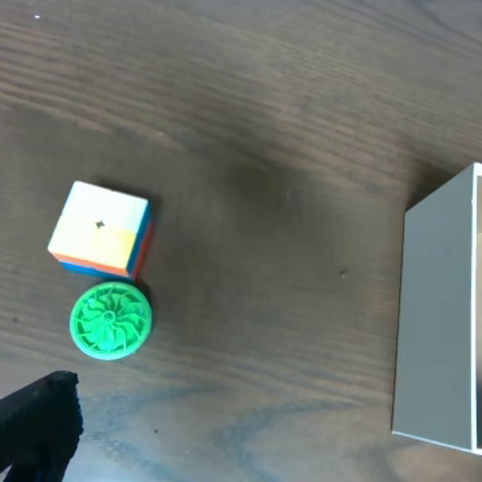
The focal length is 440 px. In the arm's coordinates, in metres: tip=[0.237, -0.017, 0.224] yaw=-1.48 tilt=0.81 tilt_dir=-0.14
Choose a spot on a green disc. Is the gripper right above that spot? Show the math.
Green disc: at (111, 322)
Going straight down, the gripper lands at: (201, 390)
Gap right in the picture ≈ -0.063 m
Gap up in the picture ≈ 0.042 m
Picture right, in the arm's axes = (cos(yaw), sin(yaw)) = (cos(-1.48), sin(-1.48)) = (0.091, -0.996)
Picture up, in the arm's axes = (-sin(yaw), cos(yaw)) = (0.996, 0.091)
Move = gap right × picture right + gap up × picture up = -0.063 × (0.091, -0.996) + 0.042 × (0.996, 0.091) = (0.036, 0.067) m
Goal = tip + move = (0.237, -0.017) + (0.036, 0.067) = (0.273, 0.050) m
Distance to move = √(0.036² + 0.067²) = 0.076 m
Lined up (within 0.02 m)? 0.076 ≥ 0.02, so no
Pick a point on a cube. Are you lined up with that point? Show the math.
Cube: at (101, 229)
Going straight down, the gripper lands at: (201, 390)
Gap right in the picture ≈ -0.074 m
Gap up in the picture ≈ 0.097 m
Picture right, in the arm's axes = (cos(yaw), sin(yaw)) = (cos(-1.48), sin(-1.48)) = (0.091, -0.996)
Picture up, in the arm's axes = (-sin(yaw), cos(yaw)) = (0.996, 0.091)
Move = gap right × picture right + gap up × picture up = -0.074 × (0.091, -0.996) + 0.097 × (0.996, 0.091) = (0.090, 0.083) m
Goal = tip + move = (0.237, -0.017) + (0.090, 0.083) = (0.327, 0.066) m
Distance to move = √(0.090² + 0.083²) = 0.122 m
Lined up (within 0.02 m)? 0.122 ≥ 0.02, so no
